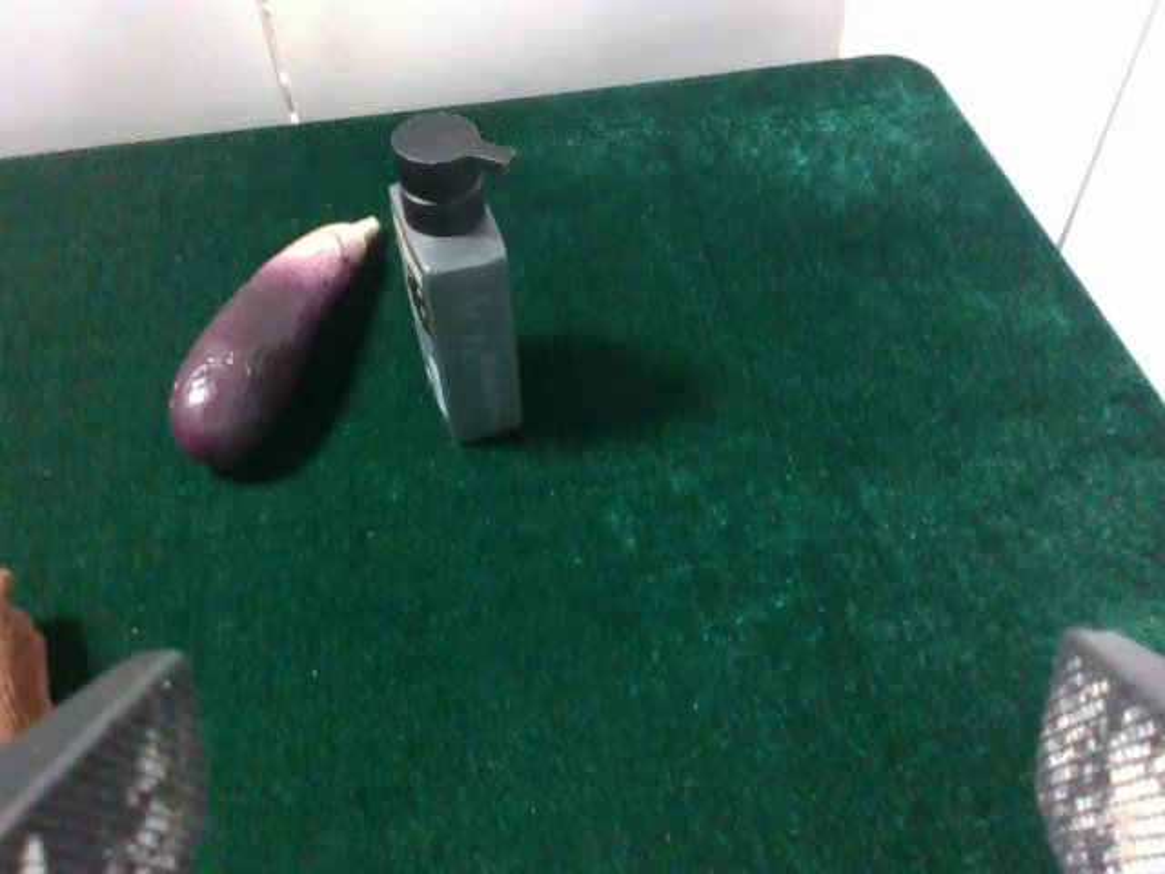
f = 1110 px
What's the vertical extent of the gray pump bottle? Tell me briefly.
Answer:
In this pose, the height of the gray pump bottle is 139mm.
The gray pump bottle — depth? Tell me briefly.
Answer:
From where the picture was taken, the gray pump bottle is about 420mm away.
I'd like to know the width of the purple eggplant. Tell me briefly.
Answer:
Width-wise, the purple eggplant comes in at 41mm.
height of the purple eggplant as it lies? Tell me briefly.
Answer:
The purple eggplant stands 43mm high.
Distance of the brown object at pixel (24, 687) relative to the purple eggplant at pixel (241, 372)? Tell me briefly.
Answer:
The purple eggplant at pixel (241, 372) and the brown object at pixel (24, 687) are 146mm apart.
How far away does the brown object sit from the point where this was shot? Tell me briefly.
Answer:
From the lens, the brown object is about 394mm away.
